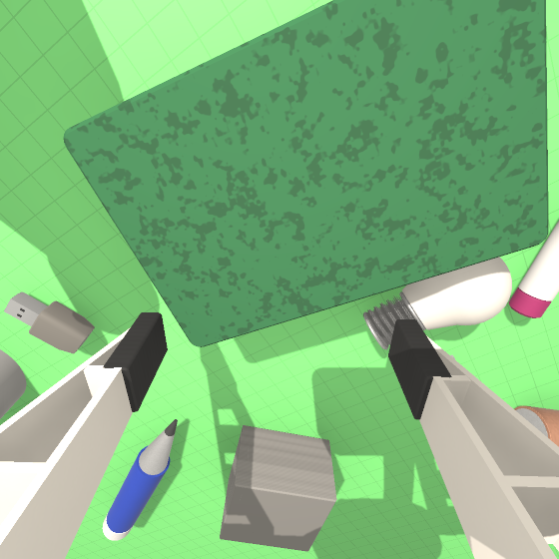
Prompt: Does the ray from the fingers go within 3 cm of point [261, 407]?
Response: no

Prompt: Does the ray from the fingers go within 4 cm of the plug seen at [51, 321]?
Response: no

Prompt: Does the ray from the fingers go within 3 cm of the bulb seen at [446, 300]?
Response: no

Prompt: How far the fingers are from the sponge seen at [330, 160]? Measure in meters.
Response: The fingertips are 0.060 m from the sponge seen at [330, 160].

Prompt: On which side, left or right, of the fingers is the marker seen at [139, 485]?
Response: Left.

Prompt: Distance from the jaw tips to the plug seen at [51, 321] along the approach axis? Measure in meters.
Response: 0.018 m along the approach axis.

